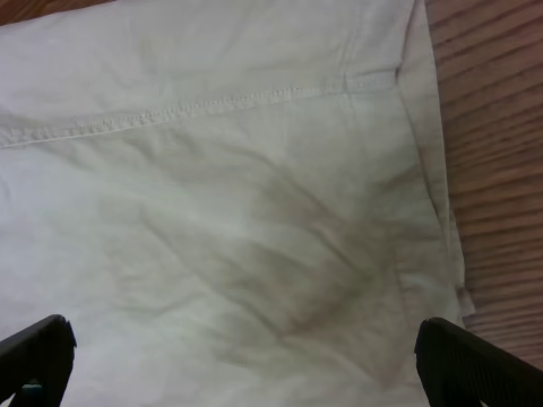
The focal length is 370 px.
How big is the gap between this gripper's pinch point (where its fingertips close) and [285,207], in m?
0.15

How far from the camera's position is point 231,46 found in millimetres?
227

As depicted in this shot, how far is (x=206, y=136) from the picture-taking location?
0.24 m

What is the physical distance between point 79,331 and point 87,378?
45 millimetres

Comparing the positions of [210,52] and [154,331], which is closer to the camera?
[210,52]

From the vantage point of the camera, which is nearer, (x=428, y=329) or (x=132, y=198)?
(x=428, y=329)

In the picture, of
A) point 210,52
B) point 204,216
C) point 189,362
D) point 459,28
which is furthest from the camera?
point 189,362

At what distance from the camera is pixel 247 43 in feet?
0.74

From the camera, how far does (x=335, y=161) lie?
0.748 feet

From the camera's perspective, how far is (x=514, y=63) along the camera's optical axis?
19.9 centimetres

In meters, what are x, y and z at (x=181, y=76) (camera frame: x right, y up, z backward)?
(-0.060, 0.084, -0.237)

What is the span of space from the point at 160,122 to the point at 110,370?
0.22m

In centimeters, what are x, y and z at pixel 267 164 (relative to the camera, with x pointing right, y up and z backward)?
(-0.3, 2.5, -23.8)

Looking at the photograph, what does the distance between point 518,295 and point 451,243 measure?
47 mm

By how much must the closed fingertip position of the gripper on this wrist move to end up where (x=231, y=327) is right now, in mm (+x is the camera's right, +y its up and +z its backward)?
(-23, -57, -174)

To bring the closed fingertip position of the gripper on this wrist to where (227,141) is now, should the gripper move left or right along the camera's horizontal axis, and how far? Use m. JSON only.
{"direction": "left", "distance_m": 0.022}

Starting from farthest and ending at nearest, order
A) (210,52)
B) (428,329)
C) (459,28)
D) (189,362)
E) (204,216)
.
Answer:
1. (189,362)
2. (204,216)
3. (210,52)
4. (459,28)
5. (428,329)

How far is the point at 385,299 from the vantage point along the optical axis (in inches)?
9.43

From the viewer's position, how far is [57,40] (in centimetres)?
25.1

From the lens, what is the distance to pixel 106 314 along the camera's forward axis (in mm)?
292

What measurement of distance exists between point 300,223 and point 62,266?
20.3cm

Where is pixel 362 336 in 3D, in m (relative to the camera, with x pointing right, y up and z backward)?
(0.060, -0.088, -0.248)

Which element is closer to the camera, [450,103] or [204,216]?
[450,103]

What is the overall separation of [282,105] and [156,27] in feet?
0.32

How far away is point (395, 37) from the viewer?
207mm

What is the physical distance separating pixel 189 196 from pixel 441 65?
0.567 feet

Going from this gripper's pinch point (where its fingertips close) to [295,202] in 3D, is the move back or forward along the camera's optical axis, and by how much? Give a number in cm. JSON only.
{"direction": "forward", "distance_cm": 14.4}
